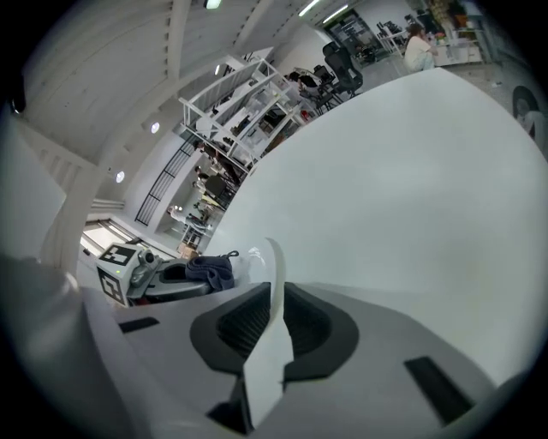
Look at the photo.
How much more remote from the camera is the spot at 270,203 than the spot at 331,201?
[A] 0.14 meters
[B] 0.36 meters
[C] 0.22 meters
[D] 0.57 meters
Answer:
A
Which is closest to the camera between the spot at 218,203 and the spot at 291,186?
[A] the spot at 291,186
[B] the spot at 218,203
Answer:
A
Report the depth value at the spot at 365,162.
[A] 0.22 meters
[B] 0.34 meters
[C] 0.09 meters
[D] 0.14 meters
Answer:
D
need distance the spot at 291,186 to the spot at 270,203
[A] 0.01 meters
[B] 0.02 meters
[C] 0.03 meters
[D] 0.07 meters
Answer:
D
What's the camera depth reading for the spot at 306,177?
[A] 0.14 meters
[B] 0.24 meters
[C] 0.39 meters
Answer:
B
